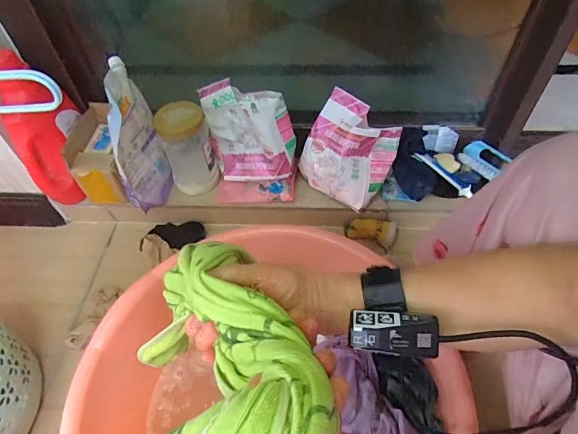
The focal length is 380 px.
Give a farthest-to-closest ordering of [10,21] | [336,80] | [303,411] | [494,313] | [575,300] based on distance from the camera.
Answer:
[336,80]
[10,21]
[494,313]
[575,300]
[303,411]

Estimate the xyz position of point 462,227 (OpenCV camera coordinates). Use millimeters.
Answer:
(249, 16, 546)

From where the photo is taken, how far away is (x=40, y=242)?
34.01 inches

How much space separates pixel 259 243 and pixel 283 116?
0.258 m

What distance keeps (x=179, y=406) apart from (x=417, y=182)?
0.591 m

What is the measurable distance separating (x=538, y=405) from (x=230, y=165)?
0.663 m

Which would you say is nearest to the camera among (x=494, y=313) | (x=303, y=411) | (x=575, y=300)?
(x=303, y=411)

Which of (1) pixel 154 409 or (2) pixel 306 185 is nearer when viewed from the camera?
(1) pixel 154 409

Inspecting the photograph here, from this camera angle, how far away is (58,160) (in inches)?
29.85

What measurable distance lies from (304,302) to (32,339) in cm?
63.8

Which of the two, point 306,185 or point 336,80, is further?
point 336,80

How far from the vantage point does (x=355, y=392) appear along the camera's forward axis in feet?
1.541

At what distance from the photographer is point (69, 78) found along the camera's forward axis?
77.2cm

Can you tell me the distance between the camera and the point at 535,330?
300mm

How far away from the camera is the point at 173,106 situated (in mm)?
760

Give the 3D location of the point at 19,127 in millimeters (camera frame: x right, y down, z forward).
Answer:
(-491, -162, 693)

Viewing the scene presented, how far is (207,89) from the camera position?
2.540 feet

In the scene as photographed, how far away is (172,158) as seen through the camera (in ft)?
2.518

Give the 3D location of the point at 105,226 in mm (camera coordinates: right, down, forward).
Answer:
(-418, 22, 869)

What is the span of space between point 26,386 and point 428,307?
0.629m

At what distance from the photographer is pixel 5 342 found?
1.893 feet

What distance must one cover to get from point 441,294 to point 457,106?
967mm
